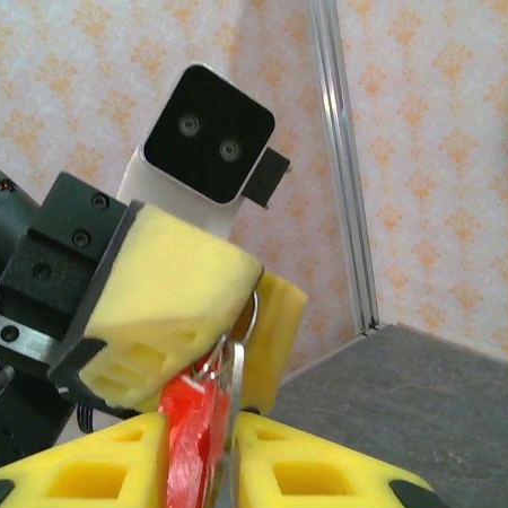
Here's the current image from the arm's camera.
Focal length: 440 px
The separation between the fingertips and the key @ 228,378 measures 0.02 metres.
